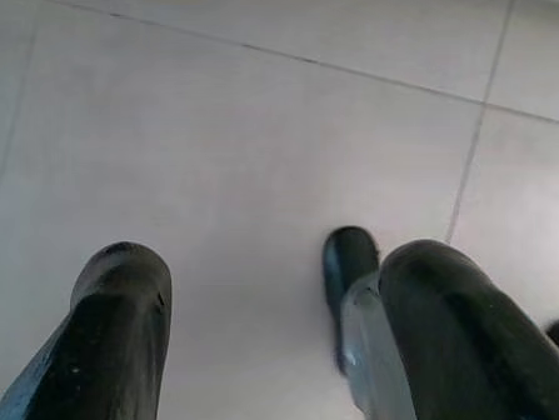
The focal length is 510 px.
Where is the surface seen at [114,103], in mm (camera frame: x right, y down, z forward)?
(-208, -134, 638)

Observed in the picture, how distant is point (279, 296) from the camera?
634mm

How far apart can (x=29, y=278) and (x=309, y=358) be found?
376 millimetres

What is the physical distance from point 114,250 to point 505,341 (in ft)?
0.226

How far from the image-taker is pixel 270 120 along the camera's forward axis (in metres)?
0.636

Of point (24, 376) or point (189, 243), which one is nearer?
point (24, 376)

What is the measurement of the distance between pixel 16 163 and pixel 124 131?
0.483 feet

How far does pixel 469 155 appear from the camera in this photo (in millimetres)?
636

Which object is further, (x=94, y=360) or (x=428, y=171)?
(x=428, y=171)

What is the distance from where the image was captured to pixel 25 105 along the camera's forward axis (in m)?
0.639

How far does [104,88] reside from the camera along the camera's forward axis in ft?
2.097

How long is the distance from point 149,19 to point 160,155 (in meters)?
0.170

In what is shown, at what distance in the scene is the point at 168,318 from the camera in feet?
0.310

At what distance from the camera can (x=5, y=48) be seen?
632 millimetres

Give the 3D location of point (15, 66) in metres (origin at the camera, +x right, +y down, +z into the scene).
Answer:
(-0.336, -0.183, 0.638)

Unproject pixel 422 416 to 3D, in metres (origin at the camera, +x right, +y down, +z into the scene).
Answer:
(0.025, 0.036, 0.089)

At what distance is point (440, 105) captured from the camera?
0.639 m

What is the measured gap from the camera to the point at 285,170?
24.98 inches

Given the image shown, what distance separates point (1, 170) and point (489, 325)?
68.9cm

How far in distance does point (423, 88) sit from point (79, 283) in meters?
0.612

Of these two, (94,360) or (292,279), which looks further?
(292,279)
